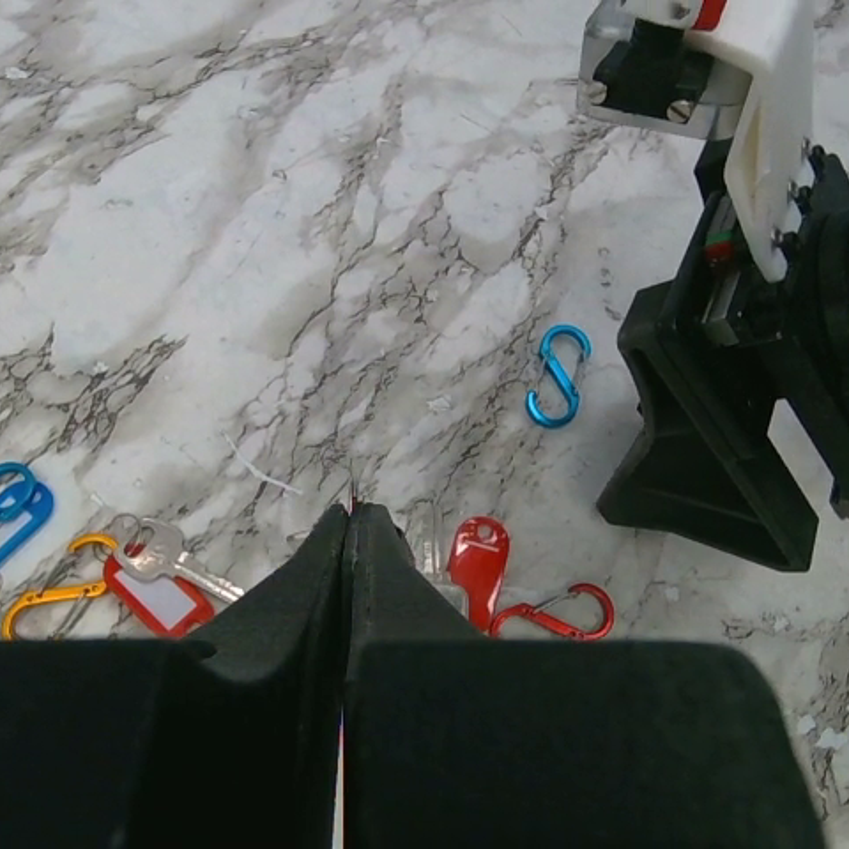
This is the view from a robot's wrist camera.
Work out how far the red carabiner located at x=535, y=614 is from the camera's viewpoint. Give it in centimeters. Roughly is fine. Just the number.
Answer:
27
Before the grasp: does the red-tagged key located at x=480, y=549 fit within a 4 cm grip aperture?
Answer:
yes
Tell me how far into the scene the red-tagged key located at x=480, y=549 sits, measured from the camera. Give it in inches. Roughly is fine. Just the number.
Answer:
11
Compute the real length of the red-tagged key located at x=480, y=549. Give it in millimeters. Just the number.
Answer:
37
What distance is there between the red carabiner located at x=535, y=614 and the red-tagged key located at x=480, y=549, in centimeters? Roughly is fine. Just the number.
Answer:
3
